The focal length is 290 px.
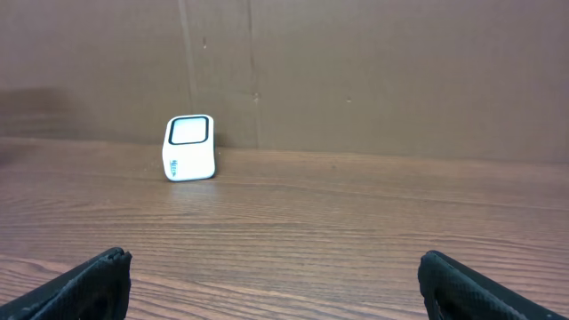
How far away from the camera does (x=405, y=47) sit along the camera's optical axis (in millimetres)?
520

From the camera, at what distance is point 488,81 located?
0.52 meters

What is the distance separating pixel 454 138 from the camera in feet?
1.87

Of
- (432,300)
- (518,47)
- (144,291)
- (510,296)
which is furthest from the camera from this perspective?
(518,47)

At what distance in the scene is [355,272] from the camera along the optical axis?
1.074 ft

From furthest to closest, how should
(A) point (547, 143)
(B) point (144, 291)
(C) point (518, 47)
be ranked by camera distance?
(A) point (547, 143), (C) point (518, 47), (B) point (144, 291)

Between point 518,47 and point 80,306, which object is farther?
point 518,47

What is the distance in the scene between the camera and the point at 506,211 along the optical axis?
0.42 meters

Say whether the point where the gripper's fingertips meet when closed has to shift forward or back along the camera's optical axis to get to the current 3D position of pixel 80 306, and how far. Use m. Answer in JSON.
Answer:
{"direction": "back", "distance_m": 0.023}

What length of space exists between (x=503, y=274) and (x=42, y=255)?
1.817ft

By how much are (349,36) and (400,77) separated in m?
0.12

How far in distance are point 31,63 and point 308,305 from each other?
32.91 inches

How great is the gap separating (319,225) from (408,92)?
0.33 meters

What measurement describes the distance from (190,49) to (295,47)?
220mm

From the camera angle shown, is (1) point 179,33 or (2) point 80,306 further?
(1) point 179,33

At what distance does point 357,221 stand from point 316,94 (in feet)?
0.93

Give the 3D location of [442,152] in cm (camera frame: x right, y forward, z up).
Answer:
(32.7, 58.5, 1.3)

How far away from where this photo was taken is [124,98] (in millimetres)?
678

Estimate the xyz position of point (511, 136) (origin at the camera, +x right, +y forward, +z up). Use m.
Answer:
(0.440, 0.547, 0.043)

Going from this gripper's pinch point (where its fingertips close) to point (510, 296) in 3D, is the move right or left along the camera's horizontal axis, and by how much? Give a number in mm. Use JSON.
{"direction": "right", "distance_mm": 52}

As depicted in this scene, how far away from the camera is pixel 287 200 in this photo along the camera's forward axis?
1.522ft

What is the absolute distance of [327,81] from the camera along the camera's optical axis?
571 mm

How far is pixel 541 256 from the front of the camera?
34.2 centimetres

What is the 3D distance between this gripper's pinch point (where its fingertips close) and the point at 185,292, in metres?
0.26

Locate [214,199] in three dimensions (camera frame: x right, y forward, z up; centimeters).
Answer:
(-11.0, 47.2, -6.7)

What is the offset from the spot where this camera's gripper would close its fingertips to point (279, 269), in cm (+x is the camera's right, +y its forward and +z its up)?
(-0.3, 23.9, -9.4)

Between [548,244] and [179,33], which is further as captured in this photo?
[179,33]
